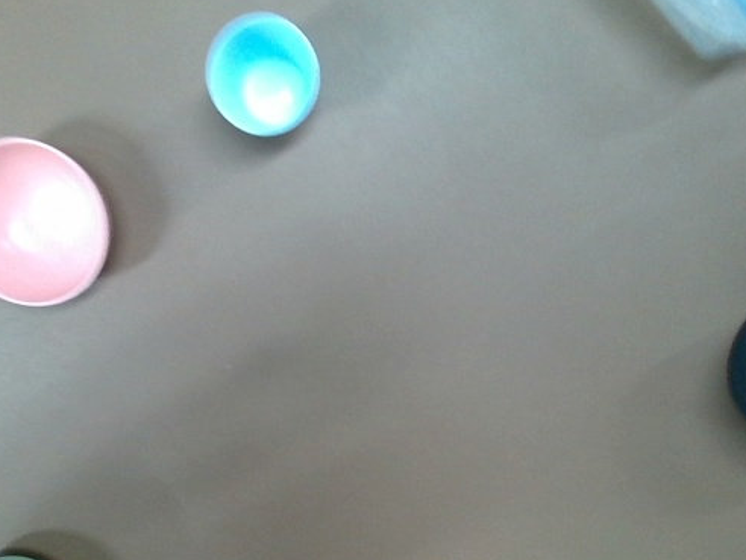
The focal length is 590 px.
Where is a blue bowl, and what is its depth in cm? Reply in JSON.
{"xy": [263, 62], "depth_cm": 46.5}
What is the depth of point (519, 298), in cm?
51.7
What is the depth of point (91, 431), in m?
0.586
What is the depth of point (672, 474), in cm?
55.7
